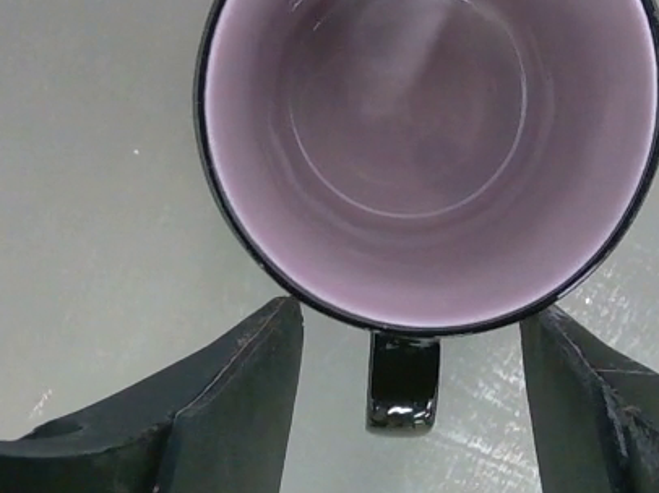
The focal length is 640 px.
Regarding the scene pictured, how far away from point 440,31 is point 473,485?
161mm

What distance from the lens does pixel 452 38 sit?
17.2 centimetres

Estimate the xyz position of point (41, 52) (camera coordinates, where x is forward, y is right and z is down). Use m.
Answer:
(0.202, -0.087, -0.059)

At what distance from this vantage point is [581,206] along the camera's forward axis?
0.393 feet

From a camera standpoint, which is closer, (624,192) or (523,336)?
(624,192)

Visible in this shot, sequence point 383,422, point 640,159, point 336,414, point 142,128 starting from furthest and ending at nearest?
point 336,414
point 142,128
point 383,422
point 640,159

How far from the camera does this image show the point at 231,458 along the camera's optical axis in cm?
9.8

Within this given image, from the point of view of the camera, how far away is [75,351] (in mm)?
226

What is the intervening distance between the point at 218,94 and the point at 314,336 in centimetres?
11.9

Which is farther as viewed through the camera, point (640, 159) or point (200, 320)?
point (200, 320)

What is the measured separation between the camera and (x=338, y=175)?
18.6 cm

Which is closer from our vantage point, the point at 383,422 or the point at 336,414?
the point at 383,422

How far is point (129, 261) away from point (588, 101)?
6.10 inches

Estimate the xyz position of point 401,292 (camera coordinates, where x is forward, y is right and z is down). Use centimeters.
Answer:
(12.4, 1.4, 0.9)

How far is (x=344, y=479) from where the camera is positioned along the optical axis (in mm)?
233

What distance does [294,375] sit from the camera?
14.7cm

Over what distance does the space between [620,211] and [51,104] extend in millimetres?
172

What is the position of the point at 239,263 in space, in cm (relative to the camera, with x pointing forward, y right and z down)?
(21.5, -2.9, 0.6)

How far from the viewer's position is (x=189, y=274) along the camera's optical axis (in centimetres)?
21.7

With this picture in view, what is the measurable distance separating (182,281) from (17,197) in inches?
2.28

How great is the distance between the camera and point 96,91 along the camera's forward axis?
0.204 metres

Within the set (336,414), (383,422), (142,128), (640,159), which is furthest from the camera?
(336,414)
